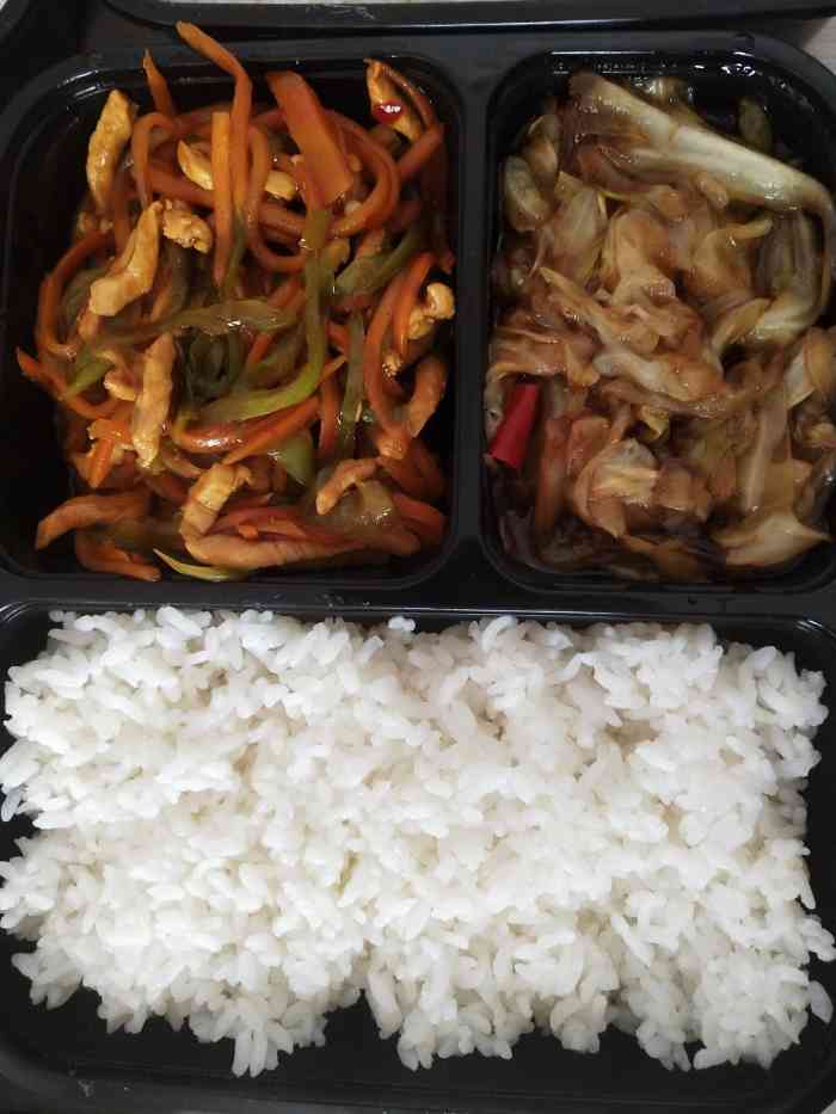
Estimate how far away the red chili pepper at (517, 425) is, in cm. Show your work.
Edges: (531, 380), (502, 466)
Actual size ~ 2.2 cm
Size in pixels = sqrt((531 - 502)**2 + (466 - 380)**2) = 91 px
Focal length ~ 970 px
Depth = focal length * actual size / size in pixels = 970 * 2.2 / 91 = 23.5 cm
